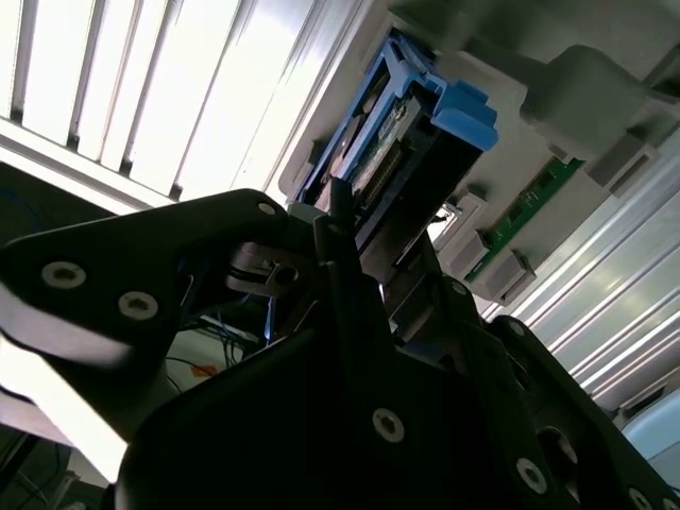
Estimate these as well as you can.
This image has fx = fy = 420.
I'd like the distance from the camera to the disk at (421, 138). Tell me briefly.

Roughly 12.9 cm.

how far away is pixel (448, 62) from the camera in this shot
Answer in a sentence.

It's roughly 25.8 cm from the lens.

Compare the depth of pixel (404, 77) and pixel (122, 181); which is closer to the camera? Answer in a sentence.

Pixel (404, 77) is the nearer one.

